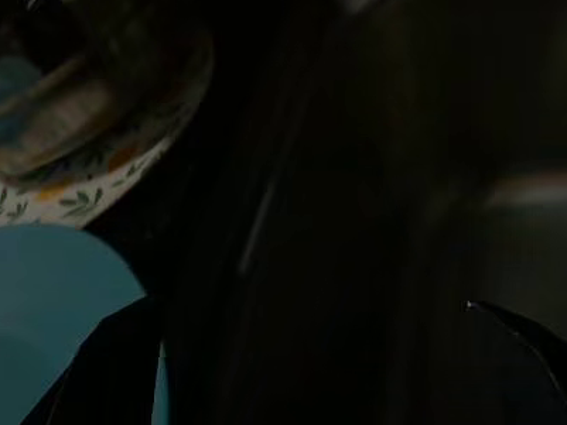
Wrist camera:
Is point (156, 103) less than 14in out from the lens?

yes

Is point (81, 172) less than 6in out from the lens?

no

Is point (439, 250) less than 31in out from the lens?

yes

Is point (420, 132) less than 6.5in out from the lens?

no

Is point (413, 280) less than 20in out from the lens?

yes

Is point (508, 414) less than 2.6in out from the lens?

no

